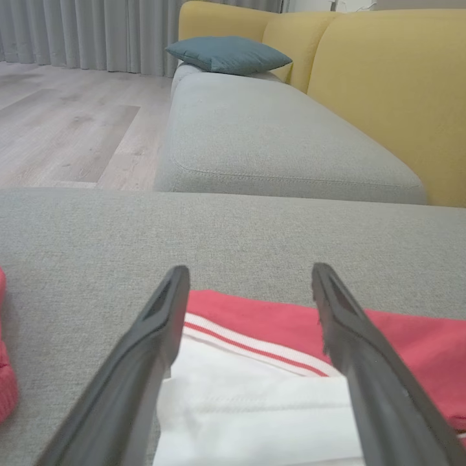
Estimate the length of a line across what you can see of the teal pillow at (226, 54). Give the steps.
Physical span ~ 65.1 cm
Endpoints: (166, 48), (291, 61)
Span in the image = sqrt((291 - 166)**2 + (61 - 48)**2) = 126 px
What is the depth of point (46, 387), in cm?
17.3
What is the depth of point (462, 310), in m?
0.259
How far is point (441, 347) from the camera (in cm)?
20.0
